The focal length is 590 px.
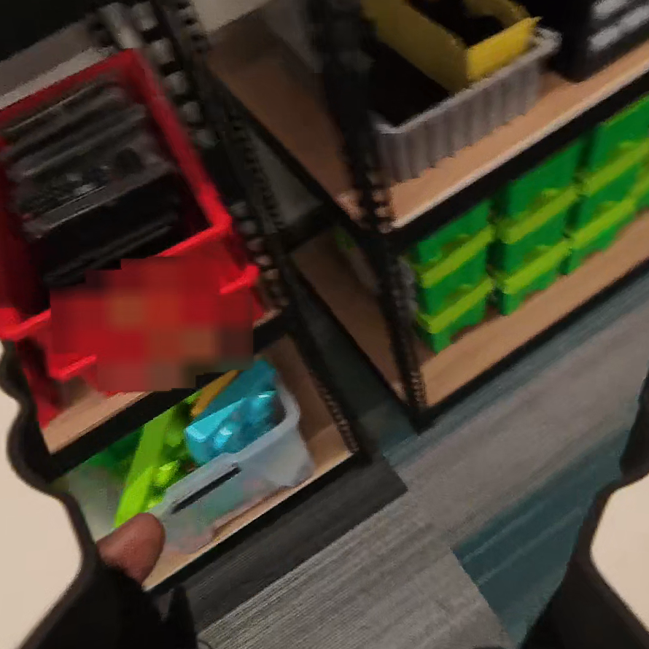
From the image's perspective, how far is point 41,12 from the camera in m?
0.439

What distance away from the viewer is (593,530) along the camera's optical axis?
0.072 meters

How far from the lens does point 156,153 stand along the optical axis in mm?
787

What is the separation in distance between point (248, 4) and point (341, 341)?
2.587 ft

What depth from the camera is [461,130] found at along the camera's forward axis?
0.821 m

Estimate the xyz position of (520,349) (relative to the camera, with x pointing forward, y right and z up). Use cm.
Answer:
(134.0, 45.7, -5.8)

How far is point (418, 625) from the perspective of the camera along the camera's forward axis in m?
1.144

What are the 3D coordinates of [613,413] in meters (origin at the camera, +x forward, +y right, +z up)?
(1.280, 0.647, -0.198)

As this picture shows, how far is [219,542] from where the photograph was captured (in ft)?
4.156

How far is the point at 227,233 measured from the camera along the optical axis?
680mm

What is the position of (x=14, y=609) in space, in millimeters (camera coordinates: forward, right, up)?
(65, -34, -32)

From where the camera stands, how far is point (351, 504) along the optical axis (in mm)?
1306

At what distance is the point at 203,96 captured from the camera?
21.44 inches
